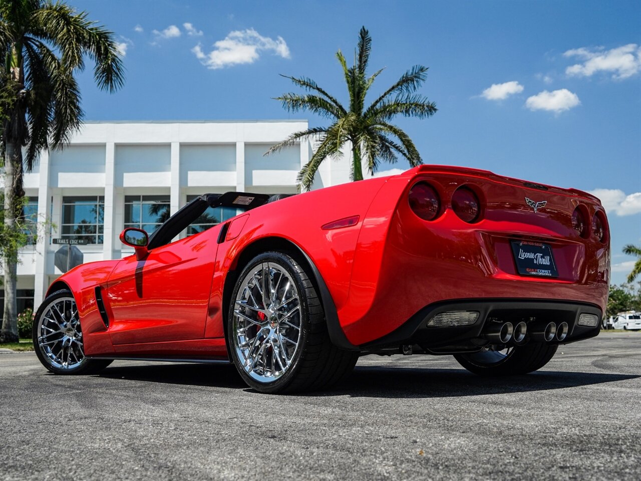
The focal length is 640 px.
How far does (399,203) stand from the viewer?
10.1 feet

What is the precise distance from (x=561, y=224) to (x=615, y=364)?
8.00ft

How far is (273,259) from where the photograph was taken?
3.54 m

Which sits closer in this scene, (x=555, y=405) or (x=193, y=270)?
(x=555, y=405)

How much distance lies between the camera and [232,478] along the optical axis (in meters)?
1.68

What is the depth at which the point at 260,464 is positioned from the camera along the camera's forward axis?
5.96 ft

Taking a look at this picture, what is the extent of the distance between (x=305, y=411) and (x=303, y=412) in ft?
0.05

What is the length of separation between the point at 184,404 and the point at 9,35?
2023cm

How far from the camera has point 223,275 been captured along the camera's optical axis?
389 cm

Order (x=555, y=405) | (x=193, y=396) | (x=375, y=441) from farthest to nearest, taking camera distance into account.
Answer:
(x=193, y=396)
(x=555, y=405)
(x=375, y=441)

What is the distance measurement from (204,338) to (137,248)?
1186mm

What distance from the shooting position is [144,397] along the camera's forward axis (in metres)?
3.46

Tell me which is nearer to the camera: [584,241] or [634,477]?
[634,477]

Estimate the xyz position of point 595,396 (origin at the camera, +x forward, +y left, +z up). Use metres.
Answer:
(3.19, -1.36, -0.77)

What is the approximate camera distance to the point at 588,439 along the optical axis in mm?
2043

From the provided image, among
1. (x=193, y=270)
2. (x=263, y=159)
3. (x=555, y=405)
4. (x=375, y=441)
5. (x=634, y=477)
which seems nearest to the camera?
(x=634, y=477)

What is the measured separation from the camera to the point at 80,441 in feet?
7.18

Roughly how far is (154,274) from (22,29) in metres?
19.0

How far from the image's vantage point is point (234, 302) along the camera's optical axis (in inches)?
147

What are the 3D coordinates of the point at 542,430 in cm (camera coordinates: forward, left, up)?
(222, -77, -65)

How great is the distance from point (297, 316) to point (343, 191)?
0.71m

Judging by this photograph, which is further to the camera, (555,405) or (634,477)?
(555,405)

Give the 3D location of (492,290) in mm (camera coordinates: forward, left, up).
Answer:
(3201, -853, -248)
